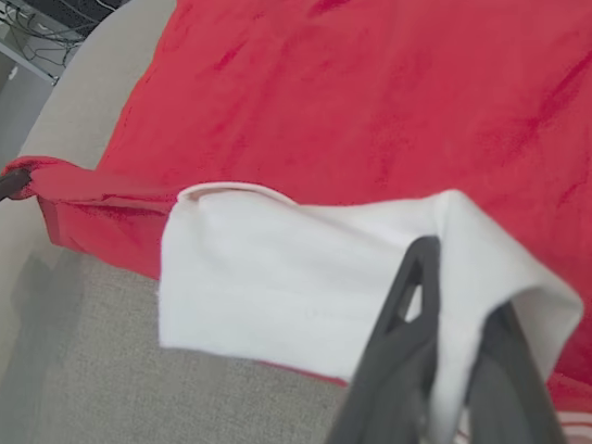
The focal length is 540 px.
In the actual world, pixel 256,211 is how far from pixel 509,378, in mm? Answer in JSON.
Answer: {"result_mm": 100}
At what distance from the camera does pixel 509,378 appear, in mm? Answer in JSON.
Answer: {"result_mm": 68}
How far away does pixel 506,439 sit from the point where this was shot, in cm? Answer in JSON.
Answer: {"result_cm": 6.2}
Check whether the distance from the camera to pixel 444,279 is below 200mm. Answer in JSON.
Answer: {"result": true}
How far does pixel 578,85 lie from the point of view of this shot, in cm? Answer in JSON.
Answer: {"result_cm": 18.6}
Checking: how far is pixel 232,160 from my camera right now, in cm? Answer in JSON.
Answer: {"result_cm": 33.4}
